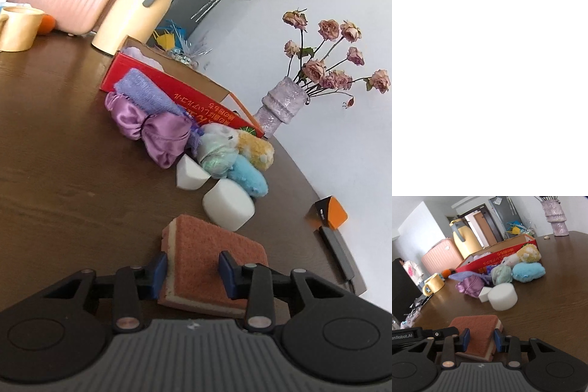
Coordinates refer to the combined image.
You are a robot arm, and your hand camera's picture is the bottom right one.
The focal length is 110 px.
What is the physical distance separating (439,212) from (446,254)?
3.106m

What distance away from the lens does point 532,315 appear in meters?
0.188

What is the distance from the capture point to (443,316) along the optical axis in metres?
0.321

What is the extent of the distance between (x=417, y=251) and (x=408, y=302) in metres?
3.127

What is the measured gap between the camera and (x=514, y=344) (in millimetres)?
84

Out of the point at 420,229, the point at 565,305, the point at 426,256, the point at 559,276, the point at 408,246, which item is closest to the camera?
the point at 565,305

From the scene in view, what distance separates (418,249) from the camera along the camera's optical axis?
106.56 inches

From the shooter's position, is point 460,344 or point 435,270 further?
point 435,270

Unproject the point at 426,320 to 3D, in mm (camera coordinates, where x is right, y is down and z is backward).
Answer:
(-233, 94, -353)

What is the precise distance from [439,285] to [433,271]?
26.9cm

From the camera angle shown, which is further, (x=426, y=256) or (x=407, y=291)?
(x=426, y=256)

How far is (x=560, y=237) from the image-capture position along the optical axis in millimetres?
504

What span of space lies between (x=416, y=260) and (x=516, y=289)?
12.228ft

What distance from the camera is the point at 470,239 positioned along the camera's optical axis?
0.600 m

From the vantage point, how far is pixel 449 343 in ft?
0.274

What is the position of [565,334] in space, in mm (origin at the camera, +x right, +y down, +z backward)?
(111, 55, -128)

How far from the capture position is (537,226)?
5.129 ft

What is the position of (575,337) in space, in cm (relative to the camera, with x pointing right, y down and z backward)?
(12.3, 5.7, -11.6)

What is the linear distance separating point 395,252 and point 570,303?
15.015ft

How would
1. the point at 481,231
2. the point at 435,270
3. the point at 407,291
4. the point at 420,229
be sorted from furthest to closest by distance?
1. the point at 481,231
2. the point at 420,229
3. the point at 435,270
4. the point at 407,291

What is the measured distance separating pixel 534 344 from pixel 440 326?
0.274m

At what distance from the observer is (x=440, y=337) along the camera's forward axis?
145 mm

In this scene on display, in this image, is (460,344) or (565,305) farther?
(565,305)
